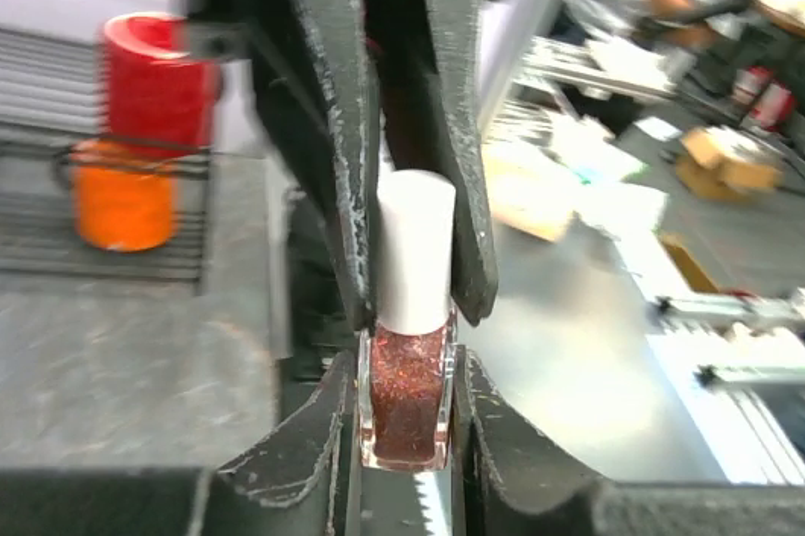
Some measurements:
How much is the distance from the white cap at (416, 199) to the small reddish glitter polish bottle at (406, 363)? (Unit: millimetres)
34 mm.
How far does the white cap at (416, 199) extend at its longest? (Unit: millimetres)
33 mm.
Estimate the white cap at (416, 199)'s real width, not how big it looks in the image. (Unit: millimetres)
13 mm.
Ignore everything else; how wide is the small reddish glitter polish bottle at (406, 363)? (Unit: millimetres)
16 mm.
